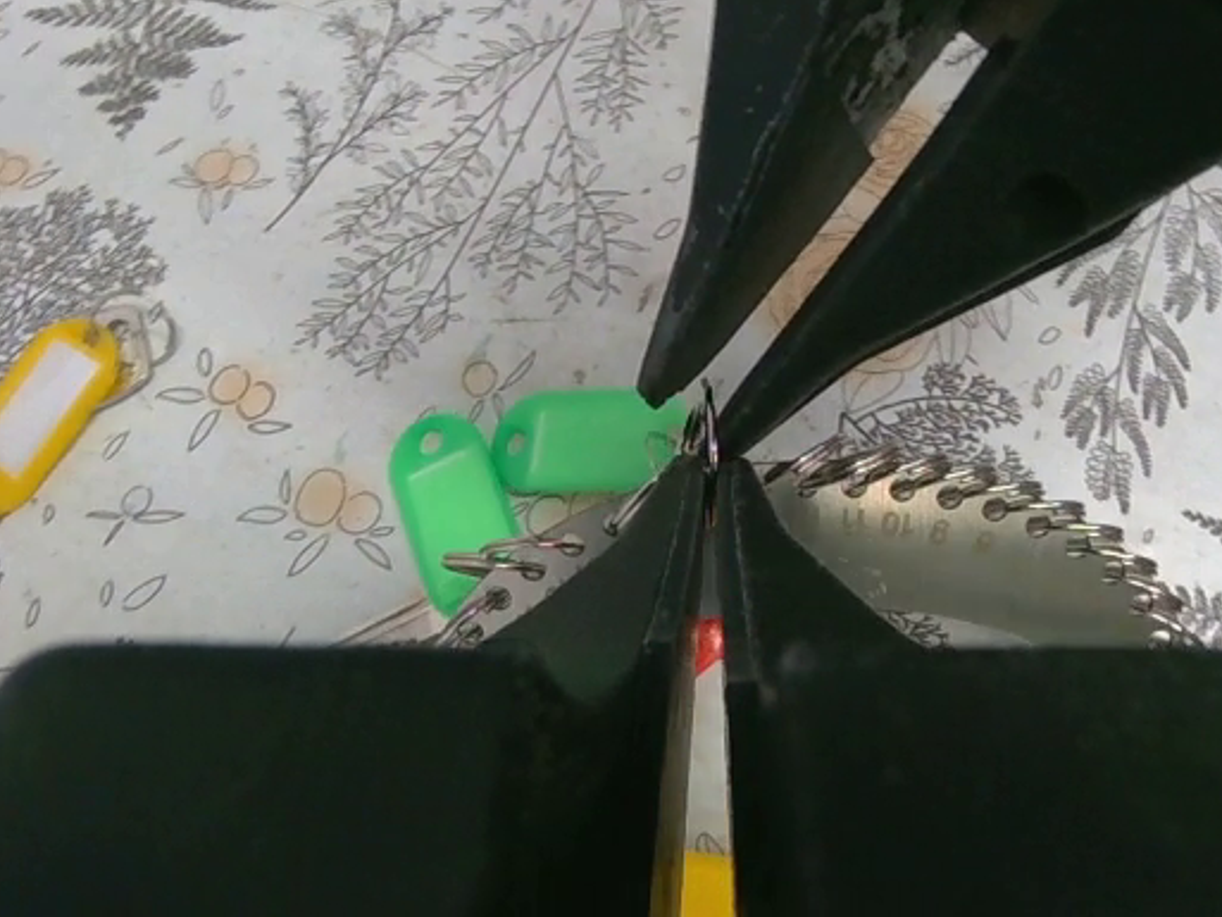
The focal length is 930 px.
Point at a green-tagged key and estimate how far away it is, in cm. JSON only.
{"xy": [456, 508], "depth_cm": 19.4}
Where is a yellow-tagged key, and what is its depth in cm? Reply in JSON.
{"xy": [65, 372], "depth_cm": 20.8}
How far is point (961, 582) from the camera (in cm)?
17.3
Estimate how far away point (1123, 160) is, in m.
0.081
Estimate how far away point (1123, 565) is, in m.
0.171
